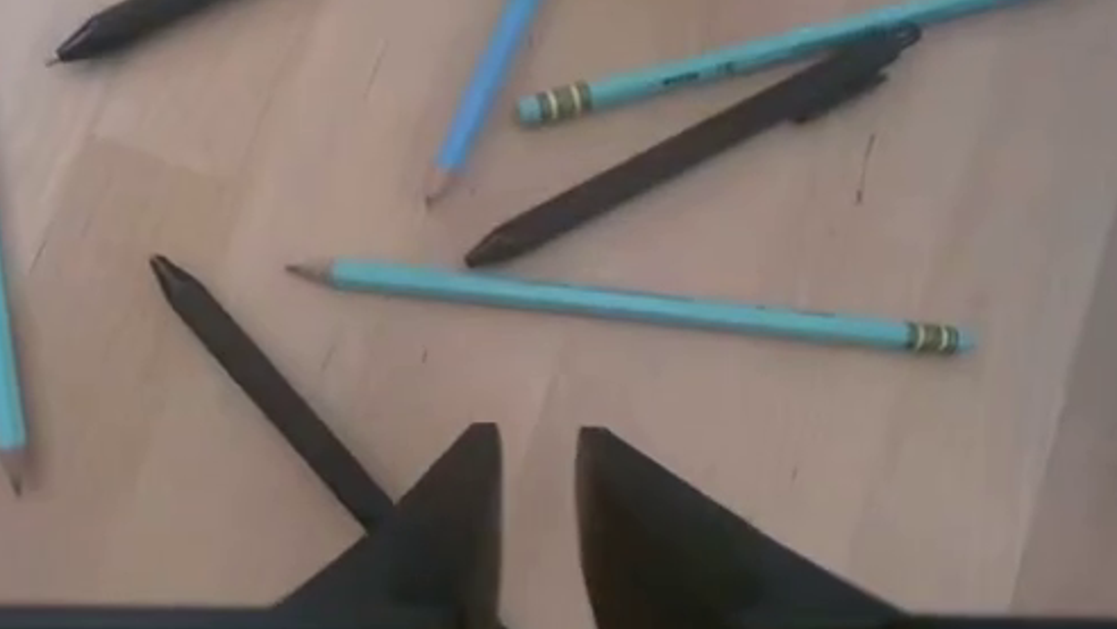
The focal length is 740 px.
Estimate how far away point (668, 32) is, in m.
0.209
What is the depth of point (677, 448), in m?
0.197
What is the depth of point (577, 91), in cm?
20.1
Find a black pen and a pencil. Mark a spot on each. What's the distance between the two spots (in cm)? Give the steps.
Black pen: at (845, 73), depth ≈ 20.9 cm
Pencil: at (353, 275), depth ≈ 19.3 cm
Gap in the image plane ≈ 15.2 cm
Depth gap = 20.9 - 19.3 = 1.6 cm
Distance = sqrt(gap in the image plane^2 + depth gap^2) = sqrt(15.2^2 + 1.6^2) = 15.3 cm
